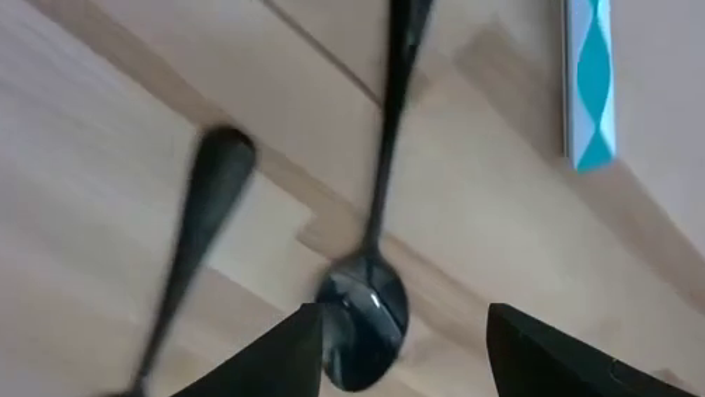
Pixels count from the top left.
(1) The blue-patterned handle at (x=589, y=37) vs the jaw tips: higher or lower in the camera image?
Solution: In the camera image, the blue-patterned handle at (x=589, y=37) appears higher than the jaw tips.
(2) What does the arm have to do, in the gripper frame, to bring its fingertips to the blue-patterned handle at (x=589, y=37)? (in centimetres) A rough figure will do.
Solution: You'd move 5 cm right, 7 cm up and 5 cm forward.
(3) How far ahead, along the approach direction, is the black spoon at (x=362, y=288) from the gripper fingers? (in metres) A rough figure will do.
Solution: 0.06 m ahead.
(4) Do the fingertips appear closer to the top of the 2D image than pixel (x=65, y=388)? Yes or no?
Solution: Yes.
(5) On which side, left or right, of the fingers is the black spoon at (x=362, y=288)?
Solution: I'm going with left.
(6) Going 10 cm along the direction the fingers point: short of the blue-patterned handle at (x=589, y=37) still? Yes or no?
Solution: No
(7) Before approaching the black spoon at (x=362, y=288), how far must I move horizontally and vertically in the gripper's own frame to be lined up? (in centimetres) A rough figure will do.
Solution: The alignment correction needed for the black spoon at (x=362, y=288) in the gripper's frame is 1 cm left and 2 cm down.
